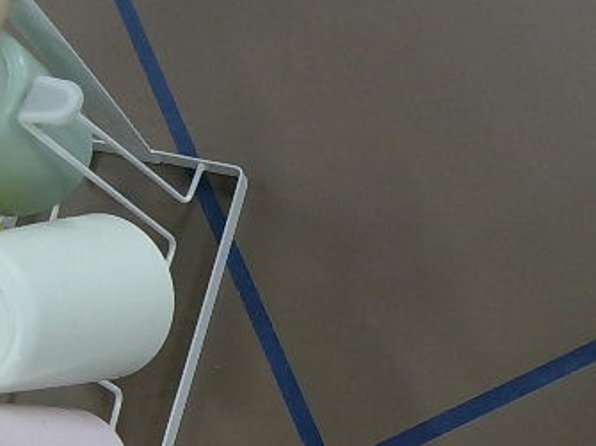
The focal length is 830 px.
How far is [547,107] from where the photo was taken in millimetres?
466

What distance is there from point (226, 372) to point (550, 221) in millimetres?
194

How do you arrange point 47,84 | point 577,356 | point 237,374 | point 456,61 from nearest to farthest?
point 47,84 → point 577,356 → point 237,374 → point 456,61

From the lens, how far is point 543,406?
410 mm

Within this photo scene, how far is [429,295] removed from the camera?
0.440 meters

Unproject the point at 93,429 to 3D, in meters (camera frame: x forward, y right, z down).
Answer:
(0.342, -0.084, 0.085)

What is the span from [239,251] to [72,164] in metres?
0.124

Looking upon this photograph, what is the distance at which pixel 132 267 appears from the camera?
35.0cm

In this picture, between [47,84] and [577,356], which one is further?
[577,356]

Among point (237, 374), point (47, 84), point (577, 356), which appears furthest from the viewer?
point (237, 374)

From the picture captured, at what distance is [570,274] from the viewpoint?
43.1cm

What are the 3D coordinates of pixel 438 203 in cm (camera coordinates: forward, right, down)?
(45.7, 7.8, -1.1)

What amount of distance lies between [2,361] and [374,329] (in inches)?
7.91

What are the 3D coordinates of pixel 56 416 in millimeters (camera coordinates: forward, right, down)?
(331, -95, 77)

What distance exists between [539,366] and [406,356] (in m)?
0.069

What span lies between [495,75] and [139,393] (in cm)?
26.9

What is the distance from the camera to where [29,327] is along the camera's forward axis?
30.2cm

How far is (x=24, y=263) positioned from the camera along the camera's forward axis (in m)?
0.308

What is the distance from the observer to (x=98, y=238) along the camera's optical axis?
347 mm

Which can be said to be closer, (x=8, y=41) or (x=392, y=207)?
(x=8, y=41)

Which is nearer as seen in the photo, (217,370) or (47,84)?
(47,84)

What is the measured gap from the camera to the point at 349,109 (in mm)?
486

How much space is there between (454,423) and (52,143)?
23.5 cm
